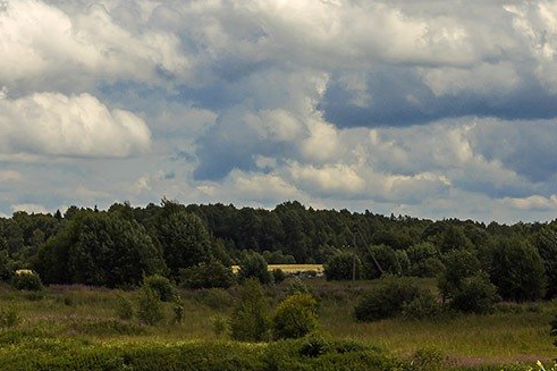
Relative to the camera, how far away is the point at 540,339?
5978 centimetres

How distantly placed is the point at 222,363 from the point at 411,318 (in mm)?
27732

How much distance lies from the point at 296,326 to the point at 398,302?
20.8m

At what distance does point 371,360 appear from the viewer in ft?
151

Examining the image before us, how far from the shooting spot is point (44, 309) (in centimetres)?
6923

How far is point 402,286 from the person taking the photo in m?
76.2

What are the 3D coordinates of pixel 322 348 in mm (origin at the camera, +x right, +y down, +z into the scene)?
(1851, 6647, 46962)

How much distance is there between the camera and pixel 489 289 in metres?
74.2

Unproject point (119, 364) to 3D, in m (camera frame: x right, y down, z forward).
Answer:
(-6.28, 7.11, 46.73)

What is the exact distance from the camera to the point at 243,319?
56.9m

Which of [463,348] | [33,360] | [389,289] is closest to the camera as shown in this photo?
[33,360]

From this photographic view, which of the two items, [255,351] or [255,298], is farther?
[255,298]

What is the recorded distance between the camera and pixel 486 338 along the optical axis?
61.9m

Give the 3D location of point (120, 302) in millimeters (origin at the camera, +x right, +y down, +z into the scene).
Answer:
(-9324, 6904, 69448)

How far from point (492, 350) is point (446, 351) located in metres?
2.94

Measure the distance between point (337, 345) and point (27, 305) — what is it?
2934 cm

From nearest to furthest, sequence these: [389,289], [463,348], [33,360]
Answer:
[33,360] → [463,348] → [389,289]

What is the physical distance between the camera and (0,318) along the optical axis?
57.9 m

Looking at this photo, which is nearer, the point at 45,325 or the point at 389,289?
the point at 45,325

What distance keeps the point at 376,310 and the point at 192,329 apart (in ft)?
54.6

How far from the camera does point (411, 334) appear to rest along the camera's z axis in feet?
215

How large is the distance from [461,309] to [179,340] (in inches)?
1072

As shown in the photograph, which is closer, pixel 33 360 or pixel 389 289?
pixel 33 360
